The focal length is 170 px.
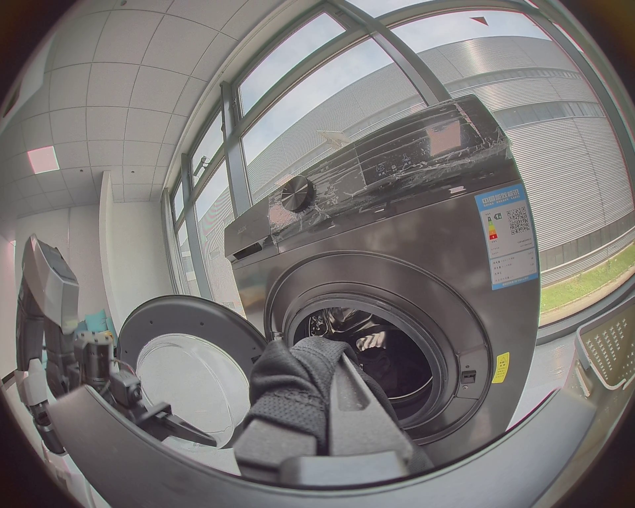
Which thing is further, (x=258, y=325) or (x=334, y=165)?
(x=258, y=325)

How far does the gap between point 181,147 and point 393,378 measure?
11.964 feet

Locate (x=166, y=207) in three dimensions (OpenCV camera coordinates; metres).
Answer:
(-3.213, -0.975, 2.858)

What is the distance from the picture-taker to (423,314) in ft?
0.656

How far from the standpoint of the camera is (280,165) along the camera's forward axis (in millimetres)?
1204

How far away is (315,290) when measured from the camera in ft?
0.971

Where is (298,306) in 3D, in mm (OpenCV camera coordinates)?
(-37, 105, 325)

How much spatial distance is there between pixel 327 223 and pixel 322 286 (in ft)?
0.350

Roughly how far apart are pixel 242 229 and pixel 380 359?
1.544ft

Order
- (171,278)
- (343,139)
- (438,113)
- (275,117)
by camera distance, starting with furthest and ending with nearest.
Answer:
(171,278) → (275,117) → (343,139) → (438,113)

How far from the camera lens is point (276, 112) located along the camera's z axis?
1.181 metres

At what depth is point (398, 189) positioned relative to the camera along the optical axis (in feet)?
0.621

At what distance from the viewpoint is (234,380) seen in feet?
1.019

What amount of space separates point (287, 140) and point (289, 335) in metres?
1.307

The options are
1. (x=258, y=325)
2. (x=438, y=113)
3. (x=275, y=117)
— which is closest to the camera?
(x=438, y=113)

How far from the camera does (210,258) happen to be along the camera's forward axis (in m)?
2.136

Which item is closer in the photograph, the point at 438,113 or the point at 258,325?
the point at 438,113

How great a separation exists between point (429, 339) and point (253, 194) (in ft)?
5.098

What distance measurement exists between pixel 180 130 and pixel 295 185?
3062 millimetres

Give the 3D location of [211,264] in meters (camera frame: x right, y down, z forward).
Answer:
(-1.439, 0.156, 2.124)

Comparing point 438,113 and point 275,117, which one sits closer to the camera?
point 438,113

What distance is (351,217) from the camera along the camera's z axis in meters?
0.231

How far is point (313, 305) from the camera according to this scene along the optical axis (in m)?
0.298
